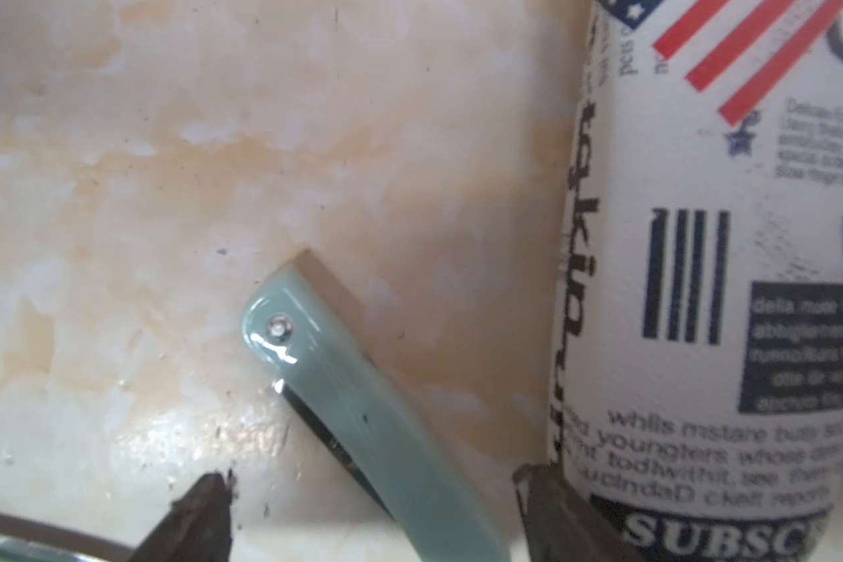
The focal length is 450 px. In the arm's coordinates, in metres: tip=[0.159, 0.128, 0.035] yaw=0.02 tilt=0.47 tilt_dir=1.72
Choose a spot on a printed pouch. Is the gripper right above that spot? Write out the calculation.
Printed pouch: pixel (731, 207)
Spot straight below the gripper: (378, 464)
Gap right in the picture ≈ 0.069 m
Gap up in the picture ≈ 0.060 m
Picture right, in the arm's axes = (cos(yaw), sin(yaw)) = (cos(0.02), sin(0.02)) = (1.000, 0.020)
Picture up, in the arm's axes = (-sin(yaw), cos(yaw)) = (-0.020, 1.000)
Move = gap right × picture right + gap up × picture up = 0.069 × (1.000, 0.020) + 0.060 × (-0.020, 1.000) = (0.068, 0.061) m
Goal = tip + move = (0.159, 0.128) + (0.068, 0.061) = (0.227, 0.189) m
Length of the move = √(0.068² + 0.061²) = 0.091 m
Lined up (within 0.02 m)? 0.091 ≥ 0.02, so no
